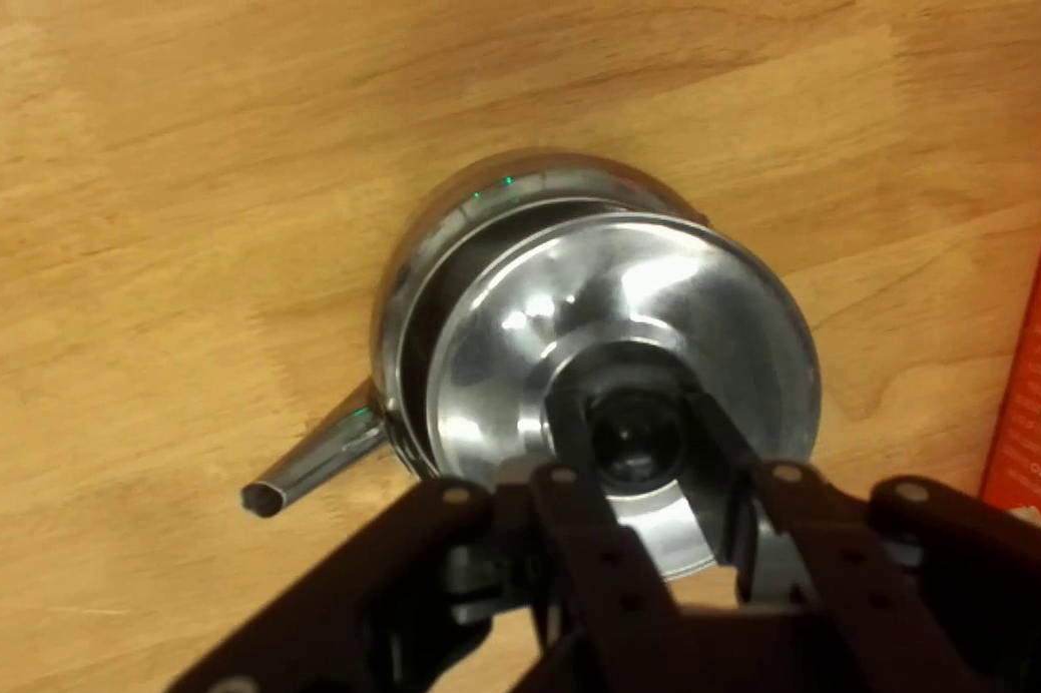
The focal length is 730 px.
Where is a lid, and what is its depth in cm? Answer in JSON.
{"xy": [624, 278], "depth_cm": 16.8}
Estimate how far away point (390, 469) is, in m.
0.294
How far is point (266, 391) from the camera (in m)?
0.277
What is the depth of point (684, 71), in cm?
25.1
